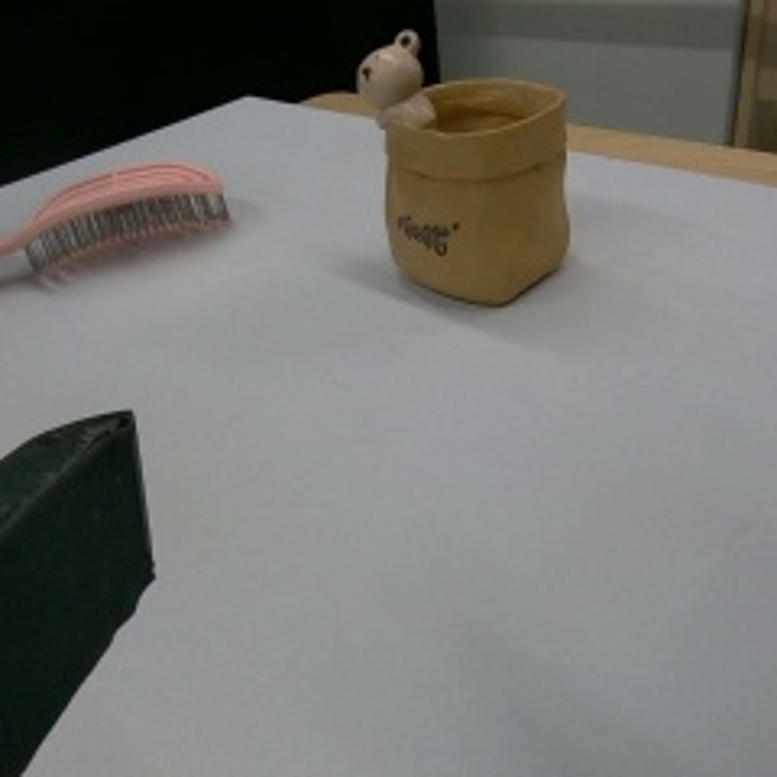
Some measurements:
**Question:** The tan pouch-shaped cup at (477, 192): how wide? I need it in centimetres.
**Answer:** 8

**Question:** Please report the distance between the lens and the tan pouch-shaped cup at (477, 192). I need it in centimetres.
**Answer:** 28

